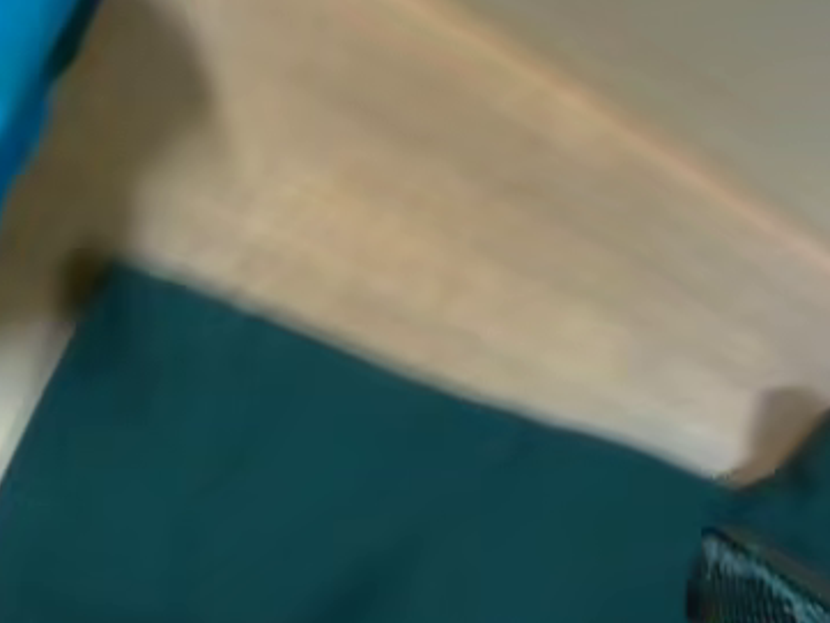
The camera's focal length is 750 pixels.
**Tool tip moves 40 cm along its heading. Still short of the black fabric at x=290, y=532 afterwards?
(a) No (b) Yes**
(a) No

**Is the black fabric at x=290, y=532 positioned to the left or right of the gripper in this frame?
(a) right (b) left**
(b) left

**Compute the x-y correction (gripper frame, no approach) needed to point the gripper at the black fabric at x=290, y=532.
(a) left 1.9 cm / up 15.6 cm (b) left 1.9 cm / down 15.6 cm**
(b) left 1.9 cm / down 15.6 cm

